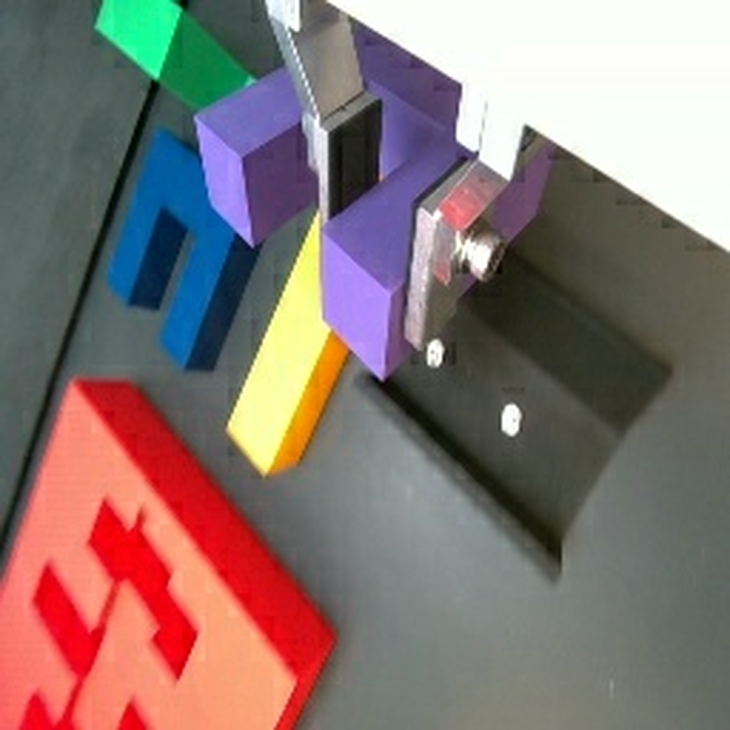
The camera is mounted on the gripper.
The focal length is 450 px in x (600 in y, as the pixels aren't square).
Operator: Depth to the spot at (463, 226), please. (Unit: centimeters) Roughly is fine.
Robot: 11 centimeters.
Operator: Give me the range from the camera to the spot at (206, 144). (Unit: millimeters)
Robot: 177 millimeters.
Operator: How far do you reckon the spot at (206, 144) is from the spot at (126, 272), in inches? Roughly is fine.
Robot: 8 inches.
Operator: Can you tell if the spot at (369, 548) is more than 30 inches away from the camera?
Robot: No.
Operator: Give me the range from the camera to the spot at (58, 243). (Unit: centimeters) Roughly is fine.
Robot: 38 centimeters.
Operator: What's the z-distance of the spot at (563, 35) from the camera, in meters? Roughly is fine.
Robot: 0.06 meters.
